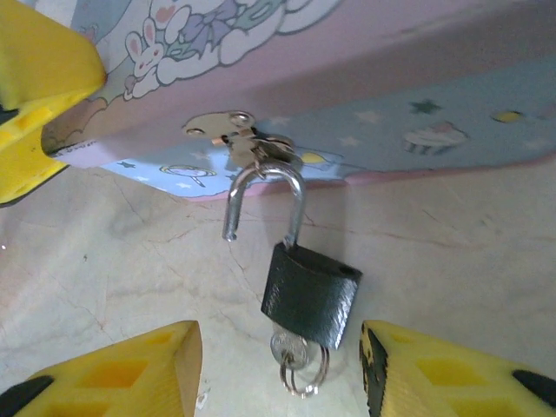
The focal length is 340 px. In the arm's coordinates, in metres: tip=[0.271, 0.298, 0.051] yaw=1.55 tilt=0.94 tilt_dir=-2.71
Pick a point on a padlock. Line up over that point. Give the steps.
Padlock: at (310, 295)
Going straight down, the gripper lands at: (317, 337)
Offset right in the picture ≈ 0.001 m
Offset up in the picture ≈ 0.013 m
Picture right, in the arm's axes = (cos(yaw), sin(yaw)) = (cos(1.55), sin(1.55)) = (0.021, 1.000)
Picture up, in the arm's axes = (-sin(yaw), cos(yaw)) = (-1.000, 0.021)
Move = offset right × picture right + offset up × picture up = 0.001 × (0.021, 1.000) + 0.013 × (-1.000, 0.021) = (-0.013, 0.001) m
Target = tip + move = (0.271, 0.298) + (-0.013, 0.001) = (0.258, 0.299) m
Distance to move = √((-0.013)² + 0.001²) = 0.013 m
Lined up before the move (within 0.02 m)? 0.013 < 0.02, so yes
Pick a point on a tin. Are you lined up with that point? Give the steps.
Tin: at (390, 78)
Going straight down, the gripper lands at: (317, 337)
Offset right in the picture ≈ 0.043 m
Offset up in the picture ≈ 0.048 m
Picture right, in the arm's axes = (cos(yaw), sin(yaw)) = (cos(1.55), sin(1.55)) = (0.021, 1.000)
Picture up, in the arm's axes = (-sin(yaw), cos(yaw)) = (-1.000, 0.021)
Move = offset right × picture right + offset up × picture up = 0.043 × (0.021, 1.000) + 0.048 × (-1.000, 0.021) = (-0.047, 0.044) m
Target = tip + move = (0.271, 0.298) + (-0.047, 0.044) = (0.224, 0.342) m
Distance to move = √((-0.047)² + 0.044²) = 0.064 m
Lined up (within 0.02 m)? 0.064 ≥ 0.02, so no
